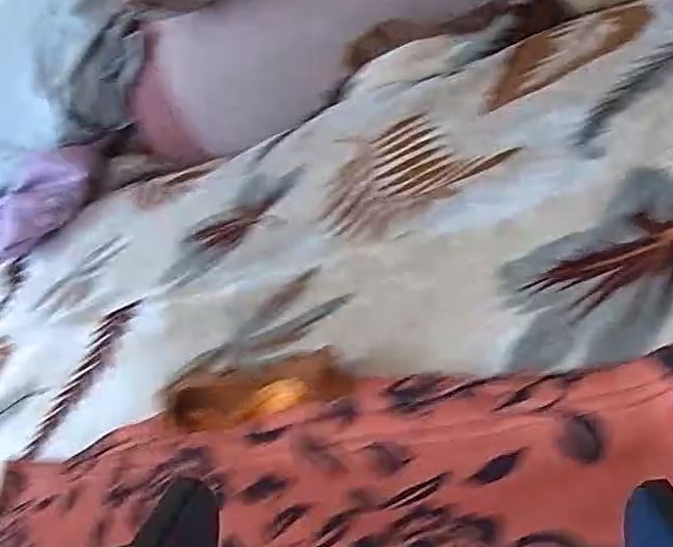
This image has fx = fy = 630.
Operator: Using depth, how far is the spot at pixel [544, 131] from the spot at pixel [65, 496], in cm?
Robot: 42.0cm
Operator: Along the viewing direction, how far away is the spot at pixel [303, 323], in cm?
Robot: 41.8cm
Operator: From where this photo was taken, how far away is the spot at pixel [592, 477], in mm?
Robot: 205mm
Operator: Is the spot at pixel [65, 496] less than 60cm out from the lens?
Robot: yes
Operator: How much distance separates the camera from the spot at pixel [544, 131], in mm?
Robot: 411mm
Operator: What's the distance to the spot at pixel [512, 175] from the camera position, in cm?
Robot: 39.7cm
